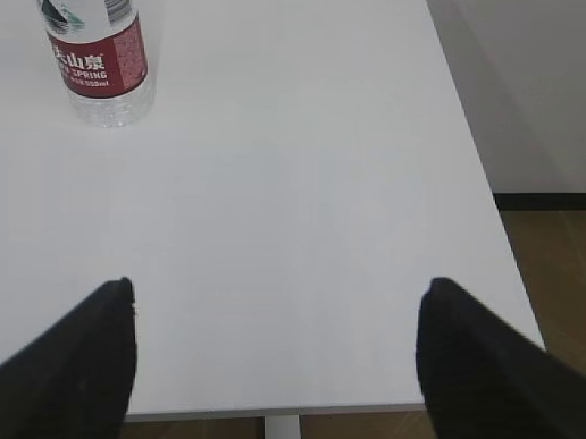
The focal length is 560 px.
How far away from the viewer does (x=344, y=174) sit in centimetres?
42.7

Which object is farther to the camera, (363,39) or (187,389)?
(363,39)

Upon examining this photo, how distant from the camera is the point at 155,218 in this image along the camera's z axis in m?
0.391

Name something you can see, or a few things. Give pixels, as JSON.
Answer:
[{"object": "Nongfu Spring water bottle", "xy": [88, 25]}]

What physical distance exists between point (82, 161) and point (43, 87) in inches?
3.43

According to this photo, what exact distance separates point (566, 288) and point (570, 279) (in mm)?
28

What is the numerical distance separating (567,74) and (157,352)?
2.897ft

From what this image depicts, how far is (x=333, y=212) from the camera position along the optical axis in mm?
407

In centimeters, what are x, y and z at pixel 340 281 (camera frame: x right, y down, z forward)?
(3.1, 4.2, 37.7)

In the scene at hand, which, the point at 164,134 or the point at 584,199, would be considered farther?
the point at 584,199

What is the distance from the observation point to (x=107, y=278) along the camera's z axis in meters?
0.364

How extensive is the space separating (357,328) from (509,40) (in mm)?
696

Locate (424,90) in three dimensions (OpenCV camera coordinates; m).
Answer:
(0.114, -0.113, 0.483)

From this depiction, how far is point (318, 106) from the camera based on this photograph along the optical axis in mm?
463

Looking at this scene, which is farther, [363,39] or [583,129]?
[583,129]

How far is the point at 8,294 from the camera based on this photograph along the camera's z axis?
0.352 m

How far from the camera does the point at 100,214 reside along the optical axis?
388mm

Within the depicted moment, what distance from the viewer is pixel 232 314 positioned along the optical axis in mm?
358
